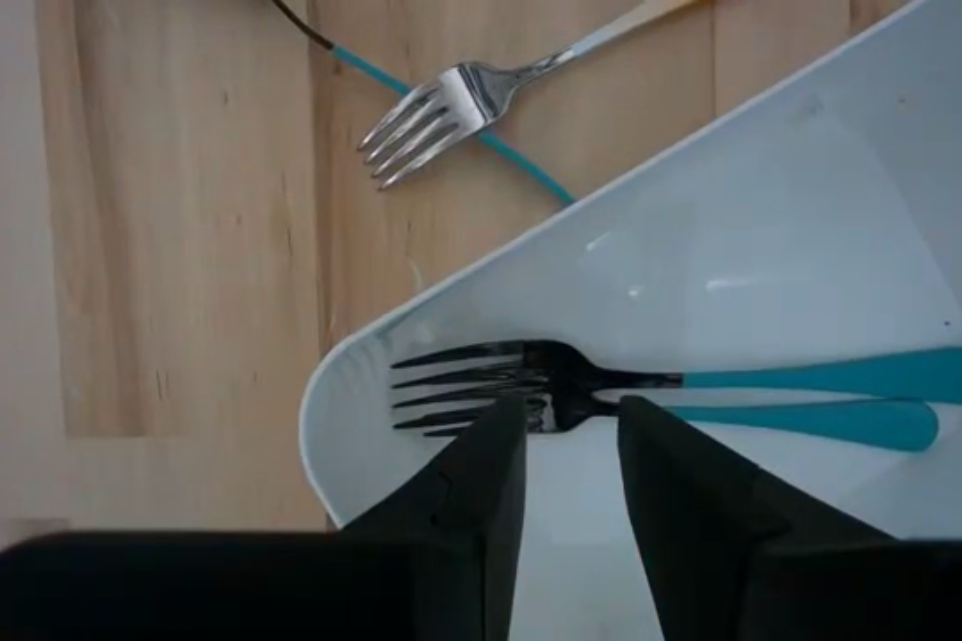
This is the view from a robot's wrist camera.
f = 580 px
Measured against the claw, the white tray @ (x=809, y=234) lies right.
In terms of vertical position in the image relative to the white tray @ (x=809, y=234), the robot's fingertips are further down.
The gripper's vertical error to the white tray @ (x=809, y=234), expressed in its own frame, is 0.6 inches up.
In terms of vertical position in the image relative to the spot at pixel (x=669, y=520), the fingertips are further up.
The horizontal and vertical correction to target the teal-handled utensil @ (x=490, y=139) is 0.9 inches left and 1.9 inches up.
